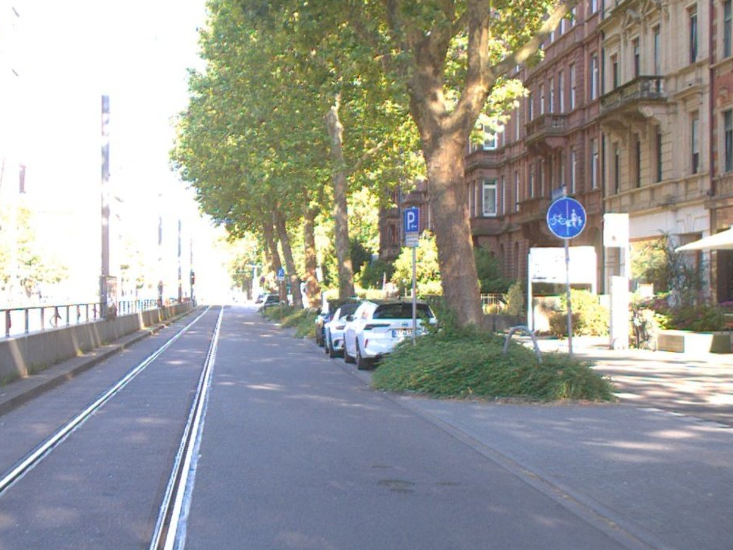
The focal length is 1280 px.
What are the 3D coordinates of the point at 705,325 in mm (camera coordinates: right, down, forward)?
(8651, 1230, 33675)

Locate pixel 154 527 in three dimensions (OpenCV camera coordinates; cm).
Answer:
(-138, 156, 820)

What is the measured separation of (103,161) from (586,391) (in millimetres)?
22550

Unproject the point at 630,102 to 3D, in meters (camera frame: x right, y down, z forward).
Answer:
(9.73, -6.08, 48.46)

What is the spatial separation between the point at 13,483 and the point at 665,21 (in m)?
41.6

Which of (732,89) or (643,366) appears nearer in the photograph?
(643,366)

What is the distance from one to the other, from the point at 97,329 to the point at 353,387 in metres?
13.5

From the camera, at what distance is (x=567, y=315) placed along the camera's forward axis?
38971 mm

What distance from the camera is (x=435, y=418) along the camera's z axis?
1612 centimetres

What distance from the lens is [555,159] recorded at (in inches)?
2503

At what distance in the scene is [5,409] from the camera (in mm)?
16088

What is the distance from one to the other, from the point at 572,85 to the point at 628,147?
386 inches

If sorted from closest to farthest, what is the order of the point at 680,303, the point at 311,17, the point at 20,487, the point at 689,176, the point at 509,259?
the point at 20,487 → the point at 311,17 → the point at 680,303 → the point at 689,176 → the point at 509,259

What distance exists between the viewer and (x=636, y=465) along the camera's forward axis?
11.3 metres

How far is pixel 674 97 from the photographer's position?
47.1 meters

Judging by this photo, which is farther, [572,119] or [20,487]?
[572,119]

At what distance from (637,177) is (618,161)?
211 cm

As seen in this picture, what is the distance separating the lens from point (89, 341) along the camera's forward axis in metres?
30.9

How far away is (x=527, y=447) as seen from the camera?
42.5 ft

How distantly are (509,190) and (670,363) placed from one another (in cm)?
5041

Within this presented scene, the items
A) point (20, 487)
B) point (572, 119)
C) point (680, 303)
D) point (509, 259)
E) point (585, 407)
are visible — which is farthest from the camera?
point (509, 259)

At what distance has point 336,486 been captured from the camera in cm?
1015

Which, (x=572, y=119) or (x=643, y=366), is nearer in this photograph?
(x=643, y=366)
